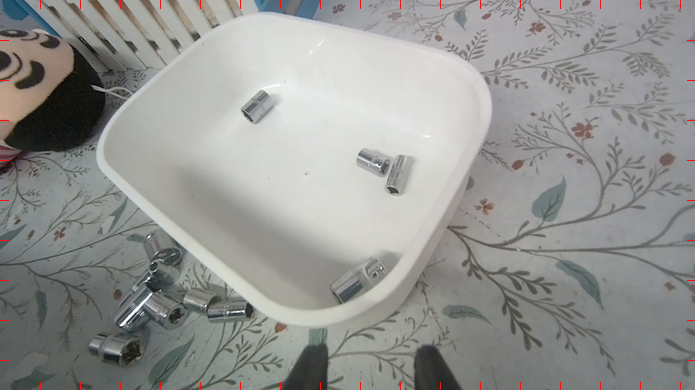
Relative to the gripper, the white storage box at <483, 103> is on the right.
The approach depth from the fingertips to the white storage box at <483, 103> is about 106 mm.
